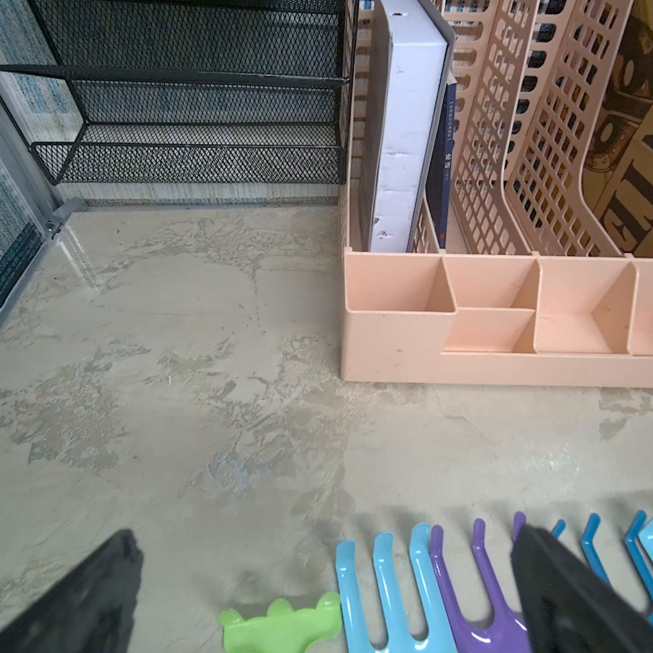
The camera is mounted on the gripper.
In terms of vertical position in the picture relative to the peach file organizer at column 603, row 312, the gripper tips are further down.
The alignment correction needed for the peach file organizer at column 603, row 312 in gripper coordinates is 246 mm to the right and 54 mm down.
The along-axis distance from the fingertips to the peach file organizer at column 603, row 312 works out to 256 mm.
